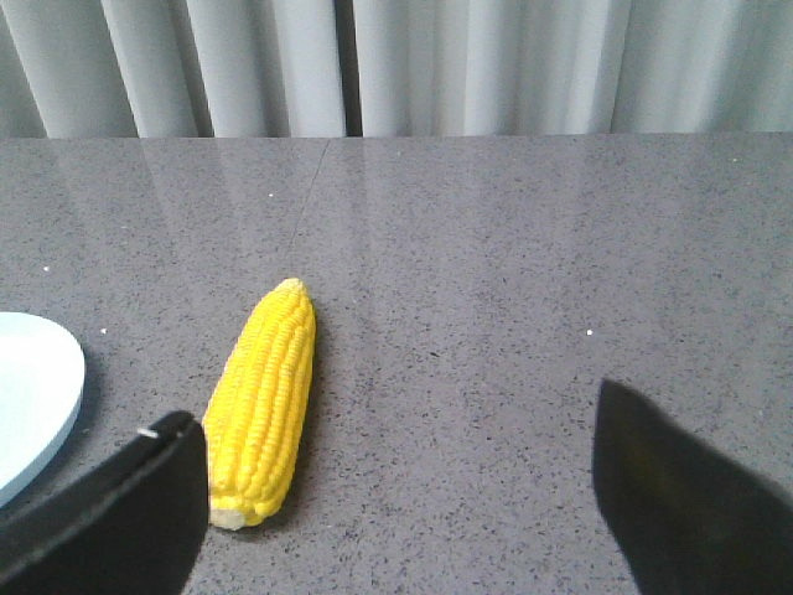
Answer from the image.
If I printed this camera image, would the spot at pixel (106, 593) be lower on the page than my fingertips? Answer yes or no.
Yes.
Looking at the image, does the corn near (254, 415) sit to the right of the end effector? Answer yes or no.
No.
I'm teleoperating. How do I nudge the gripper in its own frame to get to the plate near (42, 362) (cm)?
Left: 22.4 cm / down: 11.1 cm / forward: 24.5 cm.
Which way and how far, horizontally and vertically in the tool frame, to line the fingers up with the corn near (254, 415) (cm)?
Left: 7.2 cm / down: 9.7 cm.
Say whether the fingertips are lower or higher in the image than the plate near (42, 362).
Lower.
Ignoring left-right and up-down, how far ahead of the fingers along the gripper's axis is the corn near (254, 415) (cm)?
16.2 cm.
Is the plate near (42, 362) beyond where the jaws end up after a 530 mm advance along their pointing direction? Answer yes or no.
No.
